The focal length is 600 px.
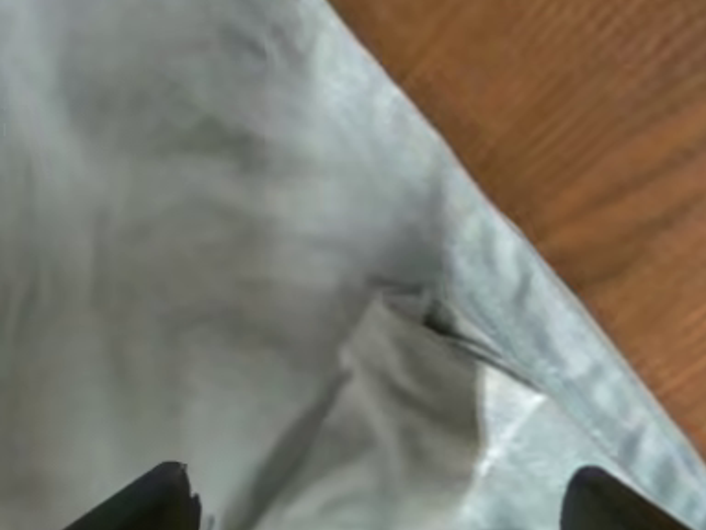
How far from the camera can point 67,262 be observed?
8.55 inches

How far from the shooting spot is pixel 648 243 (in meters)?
0.132

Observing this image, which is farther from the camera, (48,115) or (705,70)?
(48,115)

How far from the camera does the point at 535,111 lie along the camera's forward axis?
13.7cm

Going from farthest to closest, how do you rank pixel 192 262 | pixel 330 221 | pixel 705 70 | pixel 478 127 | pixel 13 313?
pixel 13 313
pixel 192 262
pixel 330 221
pixel 478 127
pixel 705 70

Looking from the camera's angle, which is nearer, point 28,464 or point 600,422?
point 600,422

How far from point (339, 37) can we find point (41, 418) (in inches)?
7.56

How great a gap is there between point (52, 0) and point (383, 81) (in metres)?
0.119

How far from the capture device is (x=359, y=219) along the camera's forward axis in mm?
163

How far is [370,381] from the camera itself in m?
0.171

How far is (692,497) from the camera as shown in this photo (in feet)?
0.452

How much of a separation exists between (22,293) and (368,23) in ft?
0.553

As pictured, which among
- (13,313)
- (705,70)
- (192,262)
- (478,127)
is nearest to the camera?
(705,70)

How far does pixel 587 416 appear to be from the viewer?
145 mm

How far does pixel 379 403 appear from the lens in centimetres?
17.1

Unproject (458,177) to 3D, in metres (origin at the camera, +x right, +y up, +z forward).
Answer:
(0.026, 0.022, 0.148)

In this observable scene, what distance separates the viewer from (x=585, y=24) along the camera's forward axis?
0.129m

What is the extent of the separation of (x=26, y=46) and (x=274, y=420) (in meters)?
0.150

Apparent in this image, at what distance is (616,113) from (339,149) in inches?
2.74

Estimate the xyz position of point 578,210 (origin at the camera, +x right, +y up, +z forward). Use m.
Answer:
(0.053, 0.013, 0.137)

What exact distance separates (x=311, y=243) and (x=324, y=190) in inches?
0.63

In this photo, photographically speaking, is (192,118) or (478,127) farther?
(192,118)

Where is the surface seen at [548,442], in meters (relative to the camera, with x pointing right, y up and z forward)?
(0.051, -0.046, 0.151)
